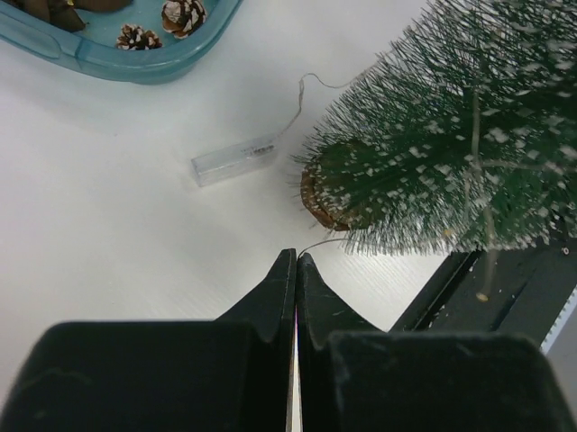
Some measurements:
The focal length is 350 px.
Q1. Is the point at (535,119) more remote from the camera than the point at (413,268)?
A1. no

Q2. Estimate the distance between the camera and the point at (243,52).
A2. 35.3 cm

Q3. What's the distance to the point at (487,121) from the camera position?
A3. 12.0 cm

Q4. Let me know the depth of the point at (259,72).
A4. 35.4 cm

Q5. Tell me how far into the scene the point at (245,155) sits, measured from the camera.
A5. 32.5 cm

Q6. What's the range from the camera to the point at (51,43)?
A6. 23.7 cm

